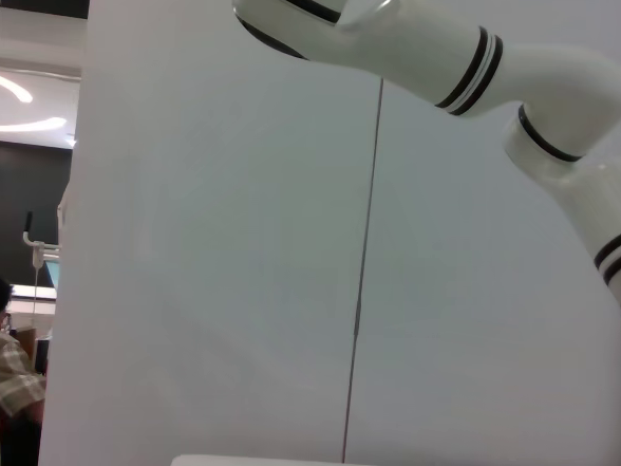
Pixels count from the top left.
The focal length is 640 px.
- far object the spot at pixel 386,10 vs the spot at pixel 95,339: spot at pixel 95,339
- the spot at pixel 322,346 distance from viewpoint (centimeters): 83.8
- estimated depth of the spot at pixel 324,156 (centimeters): 84.4
